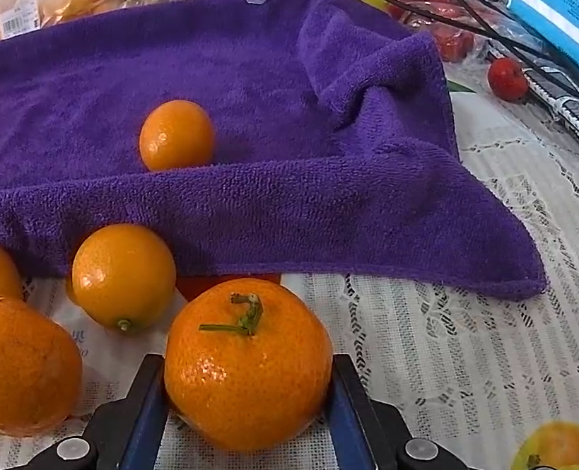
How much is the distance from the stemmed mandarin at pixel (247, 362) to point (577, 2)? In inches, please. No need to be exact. 12 in
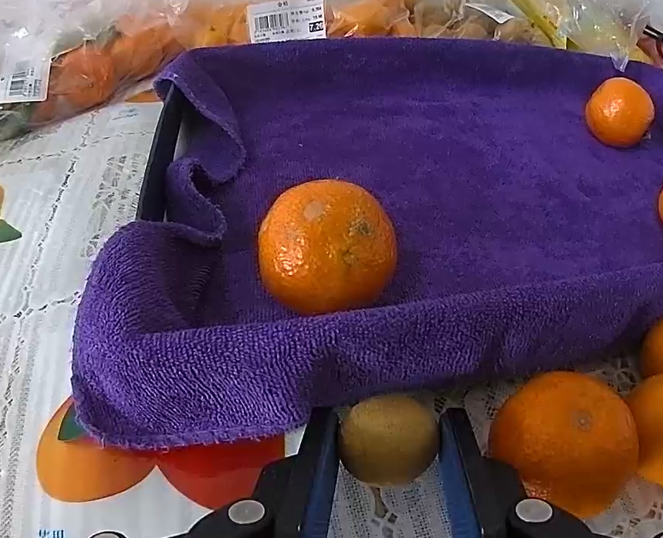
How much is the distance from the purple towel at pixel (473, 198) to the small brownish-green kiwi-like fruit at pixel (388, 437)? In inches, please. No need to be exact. 5 in
